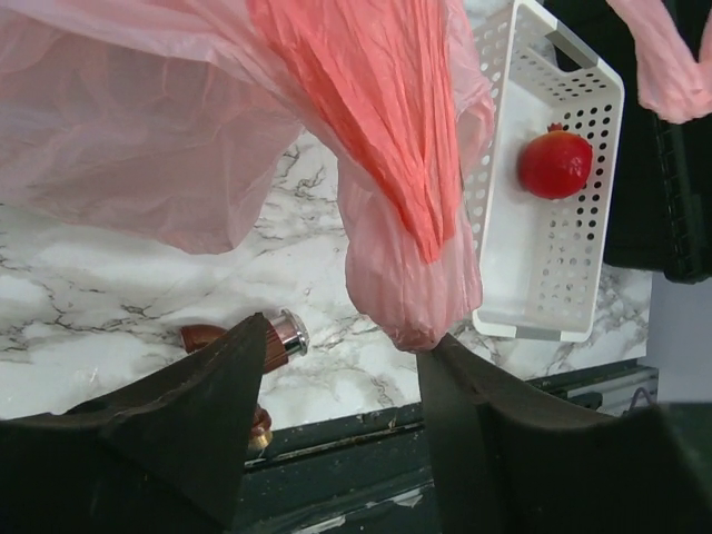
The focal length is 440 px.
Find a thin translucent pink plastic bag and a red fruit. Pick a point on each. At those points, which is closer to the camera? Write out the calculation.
Thin translucent pink plastic bag: pixel (673, 82), depth ≈ 19.9 cm
Red fruit: pixel (557, 160), depth ≈ 46.1 cm
Compare the depths: 19.9 < 46.1
Closer to the camera: thin translucent pink plastic bag
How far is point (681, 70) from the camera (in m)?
0.197
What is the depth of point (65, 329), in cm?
26.5
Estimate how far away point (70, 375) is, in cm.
26.8
